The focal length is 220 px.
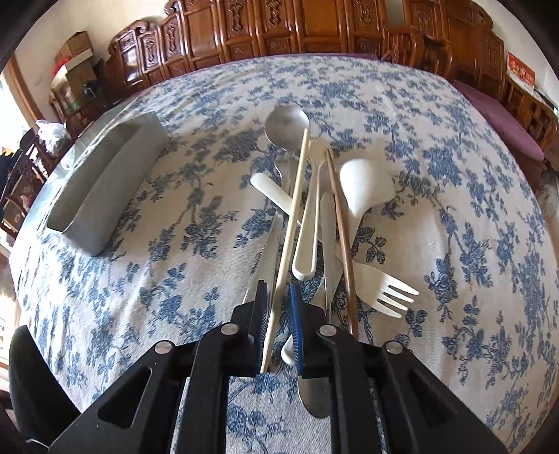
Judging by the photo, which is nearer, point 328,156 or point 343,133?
point 328,156

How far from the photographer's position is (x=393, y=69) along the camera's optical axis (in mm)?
349

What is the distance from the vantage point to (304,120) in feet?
0.594

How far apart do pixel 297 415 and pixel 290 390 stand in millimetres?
18

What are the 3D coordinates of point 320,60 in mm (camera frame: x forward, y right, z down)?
(399, 106, -441)

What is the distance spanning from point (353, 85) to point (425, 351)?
0.391 meters

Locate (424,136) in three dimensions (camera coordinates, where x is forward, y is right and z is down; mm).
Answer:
(201, 183, -125)

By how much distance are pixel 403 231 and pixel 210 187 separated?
175mm

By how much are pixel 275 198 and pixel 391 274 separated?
0.099 metres

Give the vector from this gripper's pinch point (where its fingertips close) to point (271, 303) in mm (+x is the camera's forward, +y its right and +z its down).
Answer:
(-1, -5, 5)

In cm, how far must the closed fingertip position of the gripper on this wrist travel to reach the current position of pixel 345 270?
4.3

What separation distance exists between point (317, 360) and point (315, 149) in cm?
15.8

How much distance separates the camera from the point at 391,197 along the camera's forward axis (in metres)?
0.147

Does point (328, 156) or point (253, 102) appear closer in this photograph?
point (328, 156)

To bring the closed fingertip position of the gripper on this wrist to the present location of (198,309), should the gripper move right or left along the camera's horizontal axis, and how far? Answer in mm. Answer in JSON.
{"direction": "left", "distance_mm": 57}

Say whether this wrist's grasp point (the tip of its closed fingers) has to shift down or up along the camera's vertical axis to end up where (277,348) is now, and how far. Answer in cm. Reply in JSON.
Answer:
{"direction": "down", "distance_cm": 3.2}

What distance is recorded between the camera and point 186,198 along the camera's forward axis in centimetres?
19.5

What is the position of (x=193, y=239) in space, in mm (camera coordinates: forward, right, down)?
(169, -71, 3)

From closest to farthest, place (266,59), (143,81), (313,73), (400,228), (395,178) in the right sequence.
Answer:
(400,228) < (395,178) < (313,73) < (266,59) < (143,81)

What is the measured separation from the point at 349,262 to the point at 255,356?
0.273ft

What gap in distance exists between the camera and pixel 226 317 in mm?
133

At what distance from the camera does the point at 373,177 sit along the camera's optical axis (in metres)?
0.146

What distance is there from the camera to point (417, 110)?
0.770ft

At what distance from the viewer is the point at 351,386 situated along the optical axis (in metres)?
0.049

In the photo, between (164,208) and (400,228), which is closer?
(400,228)

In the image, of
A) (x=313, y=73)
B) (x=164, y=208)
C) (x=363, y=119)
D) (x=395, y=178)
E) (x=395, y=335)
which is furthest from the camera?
(x=313, y=73)

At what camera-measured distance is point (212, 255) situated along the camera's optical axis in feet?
0.521
